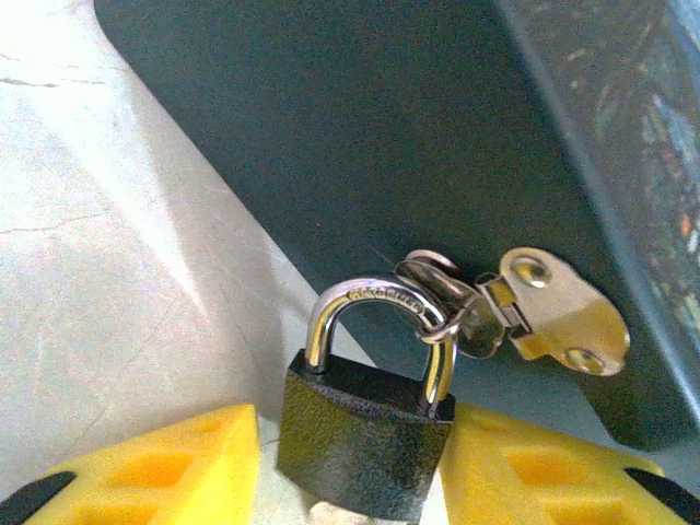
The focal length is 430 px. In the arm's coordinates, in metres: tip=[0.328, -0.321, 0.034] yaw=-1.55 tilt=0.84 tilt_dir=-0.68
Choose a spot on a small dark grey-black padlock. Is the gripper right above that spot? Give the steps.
Small dark grey-black padlock: at (365, 429)
Where the gripper would land: (347, 426)
Error right in the picture ≈ -0.010 m (as if seen from straight overhead; perspective puts the point's pixel right of the landing spot)
Error up in the picture ≈ 0.004 m
Picture right, in the arm's axes = (cos(yaw), sin(yaw)) = (cos(-1.55), sin(-1.55)) = (0.021, -1.000)
Picture up, in the arm's axes = (-sin(yaw), cos(yaw)) = (1.000, 0.021)
Move = error right × picture right + error up × picture up = -0.010 × (0.021, -1.000) + 0.004 × (1.000, 0.021) = (0.004, 0.010) m
Target = tip + move = (0.328, -0.321) + (0.004, 0.010) = (0.332, -0.311) m
Length of the move = √(0.004² + 0.010²) = 0.011 m
Lined up (within 0.02 m)? 0.011 < 0.02, so yes
